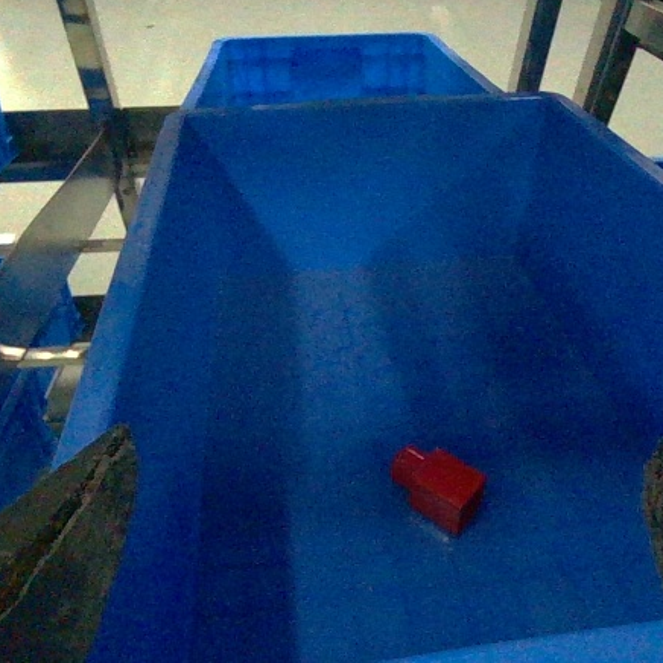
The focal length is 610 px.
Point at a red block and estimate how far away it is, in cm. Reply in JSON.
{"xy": [441, 484], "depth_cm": 37.7}
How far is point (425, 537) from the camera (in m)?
0.386
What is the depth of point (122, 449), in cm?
9.5
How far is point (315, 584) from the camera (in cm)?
36.4
